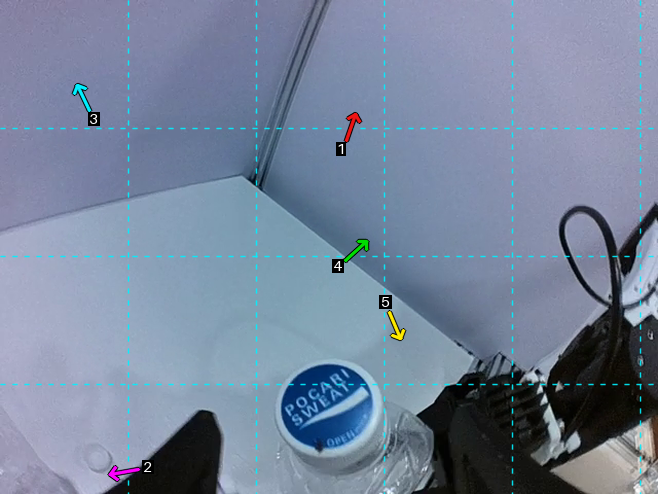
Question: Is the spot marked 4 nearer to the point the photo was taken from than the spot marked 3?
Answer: No.

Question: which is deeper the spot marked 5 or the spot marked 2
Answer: The spot marked 5.

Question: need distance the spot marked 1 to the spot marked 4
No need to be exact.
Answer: 27 cm.

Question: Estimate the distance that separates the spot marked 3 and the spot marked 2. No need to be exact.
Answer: 53 cm.

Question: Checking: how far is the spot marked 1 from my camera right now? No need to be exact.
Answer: 69 cm.

